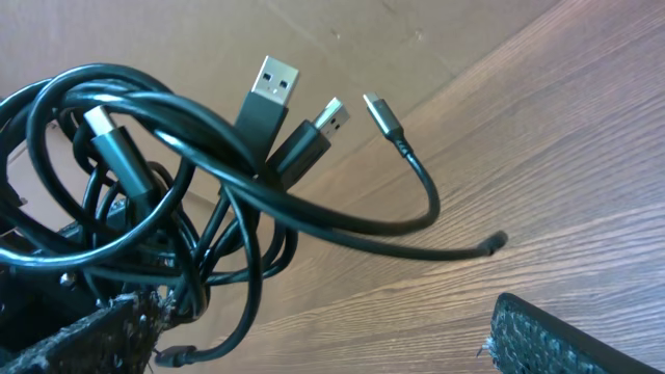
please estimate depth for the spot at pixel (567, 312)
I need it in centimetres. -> approx. 32.9 centimetres
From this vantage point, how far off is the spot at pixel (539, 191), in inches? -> approx. 16.1 inches
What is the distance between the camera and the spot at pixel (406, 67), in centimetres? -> approx. 65.4 centimetres
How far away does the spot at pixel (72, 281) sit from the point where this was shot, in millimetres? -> approx. 175 millimetres
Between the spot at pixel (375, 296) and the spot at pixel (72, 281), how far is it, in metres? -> approx. 0.443 metres
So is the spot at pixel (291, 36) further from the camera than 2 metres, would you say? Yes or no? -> no
